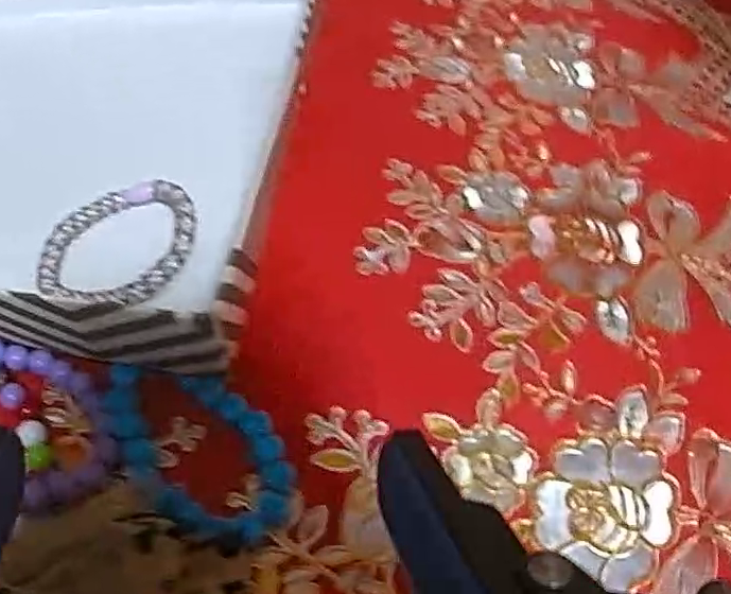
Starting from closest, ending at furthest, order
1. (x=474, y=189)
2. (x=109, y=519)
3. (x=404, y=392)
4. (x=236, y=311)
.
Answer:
(x=109, y=519) < (x=236, y=311) < (x=404, y=392) < (x=474, y=189)

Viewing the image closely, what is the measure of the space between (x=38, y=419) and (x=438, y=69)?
9.05 inches

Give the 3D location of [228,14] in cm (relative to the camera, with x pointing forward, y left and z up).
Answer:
(31.7, 6.7, 15.0)

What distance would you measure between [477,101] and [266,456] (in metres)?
0.18

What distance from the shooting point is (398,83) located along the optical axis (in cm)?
28.8

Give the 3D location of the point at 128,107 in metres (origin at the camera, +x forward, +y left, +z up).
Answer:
(0.275, 0.106, 0.088)

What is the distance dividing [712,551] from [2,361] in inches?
9.58

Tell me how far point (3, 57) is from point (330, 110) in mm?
194

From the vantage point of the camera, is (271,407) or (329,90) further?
(329,90)

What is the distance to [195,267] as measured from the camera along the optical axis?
22.3 centimetres

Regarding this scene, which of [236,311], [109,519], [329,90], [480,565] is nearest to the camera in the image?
[480,565]

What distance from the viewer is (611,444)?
0.639 ft

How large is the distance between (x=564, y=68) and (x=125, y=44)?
0.23m

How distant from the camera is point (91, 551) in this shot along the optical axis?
0.14 meters

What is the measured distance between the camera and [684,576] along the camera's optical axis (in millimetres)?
170

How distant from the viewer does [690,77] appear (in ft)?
0.98

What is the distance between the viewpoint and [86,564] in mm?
138

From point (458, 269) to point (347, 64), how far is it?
0.13m

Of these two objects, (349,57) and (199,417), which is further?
(349,57)

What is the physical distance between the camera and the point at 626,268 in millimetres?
232

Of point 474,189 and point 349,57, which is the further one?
point 349,57

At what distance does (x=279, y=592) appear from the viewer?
168mm

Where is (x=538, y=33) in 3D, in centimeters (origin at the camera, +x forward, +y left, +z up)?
(31.4, -9.7, 13.3)
